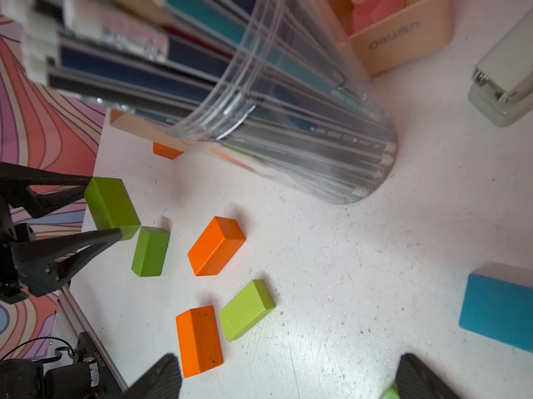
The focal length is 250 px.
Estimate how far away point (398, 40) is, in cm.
17.1
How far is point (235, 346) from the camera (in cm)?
26.7
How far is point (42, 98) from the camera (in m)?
0.526
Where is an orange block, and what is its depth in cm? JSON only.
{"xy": [221, 240], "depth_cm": 25.4}
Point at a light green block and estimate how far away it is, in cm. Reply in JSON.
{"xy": [251, 304], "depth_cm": 24.0}
